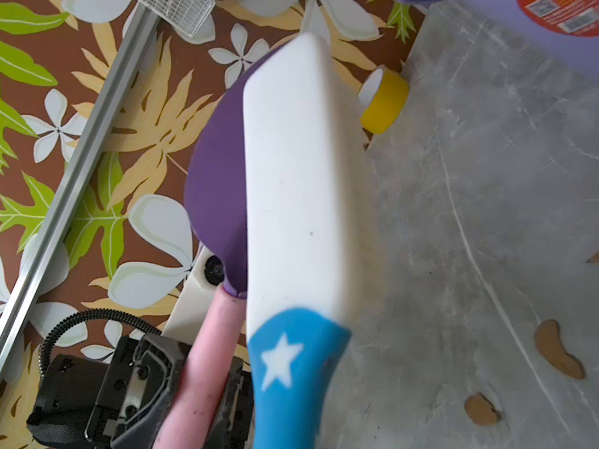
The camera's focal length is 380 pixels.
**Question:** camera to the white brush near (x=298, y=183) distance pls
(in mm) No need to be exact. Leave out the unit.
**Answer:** 106

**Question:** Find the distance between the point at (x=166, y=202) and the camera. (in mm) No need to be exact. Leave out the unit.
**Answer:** 628

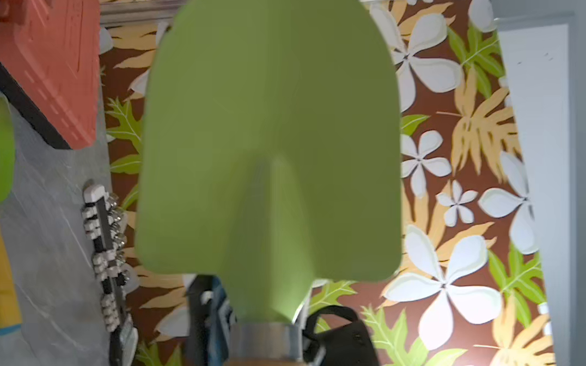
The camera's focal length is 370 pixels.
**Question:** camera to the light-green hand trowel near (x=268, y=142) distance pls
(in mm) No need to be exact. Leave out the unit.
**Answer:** 101

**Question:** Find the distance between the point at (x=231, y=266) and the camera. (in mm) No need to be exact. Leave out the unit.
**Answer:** 94

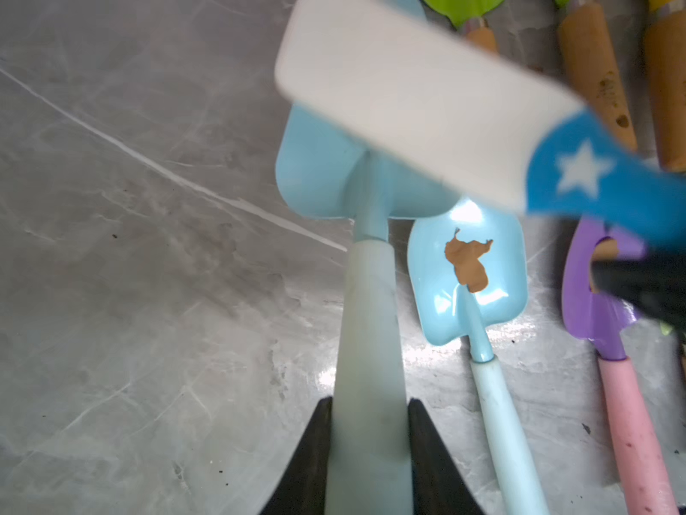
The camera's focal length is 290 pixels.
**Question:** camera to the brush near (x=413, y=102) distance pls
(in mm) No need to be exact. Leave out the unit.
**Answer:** 84

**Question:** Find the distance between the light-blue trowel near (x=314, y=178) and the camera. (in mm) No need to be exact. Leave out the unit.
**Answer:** 112

